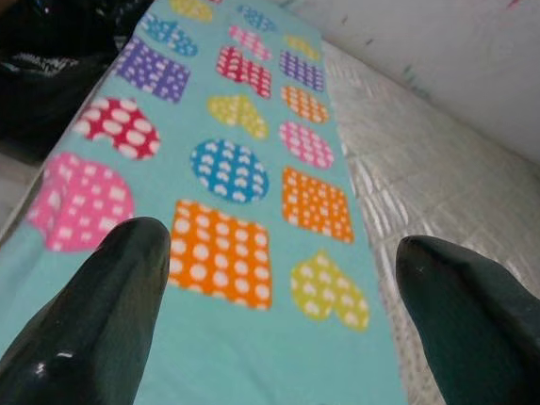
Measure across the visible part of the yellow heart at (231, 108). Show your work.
Real size ≈ 11.7 cm
Edge pixels: (210, 98), (266, 124)
Apparent size = √((266 − 210)² + (124 − 98)²) = 62 px
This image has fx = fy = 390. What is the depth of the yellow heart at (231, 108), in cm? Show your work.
Distance from the camera = focal length × real size ÷ apparent size = 390 × 11.7 ÷ 62 = 73.6 cm
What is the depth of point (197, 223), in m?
0.494
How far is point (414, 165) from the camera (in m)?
0.990
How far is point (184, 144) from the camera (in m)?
0.585
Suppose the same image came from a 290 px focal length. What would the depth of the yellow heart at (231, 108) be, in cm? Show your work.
Distance from the camera = focal length × real size ÷ apparent size = 290 × 11.7 ÷ 62 = 54.7 cm
